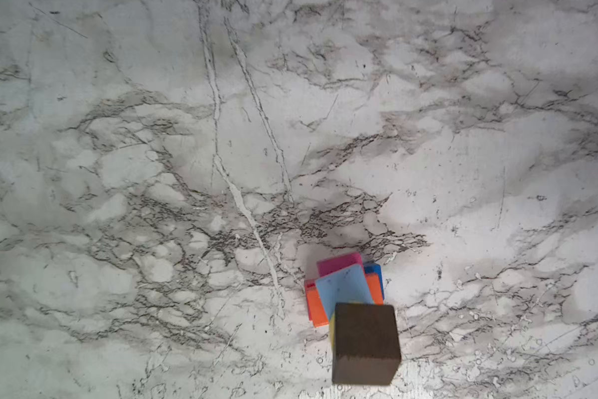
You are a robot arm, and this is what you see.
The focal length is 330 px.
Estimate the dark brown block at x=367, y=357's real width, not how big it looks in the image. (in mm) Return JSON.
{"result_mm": 30}
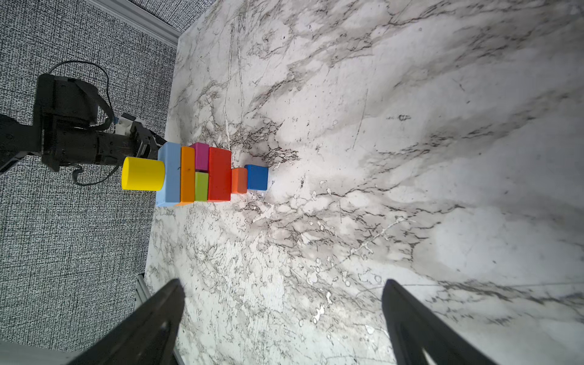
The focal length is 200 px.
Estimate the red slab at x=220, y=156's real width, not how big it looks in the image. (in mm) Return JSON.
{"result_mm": 26}
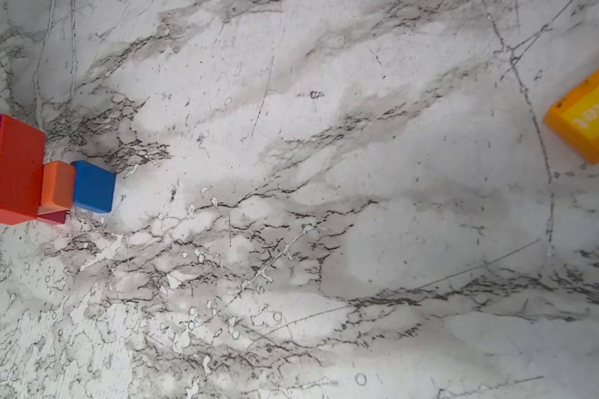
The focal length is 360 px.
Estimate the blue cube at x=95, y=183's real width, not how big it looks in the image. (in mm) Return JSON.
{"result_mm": 27}
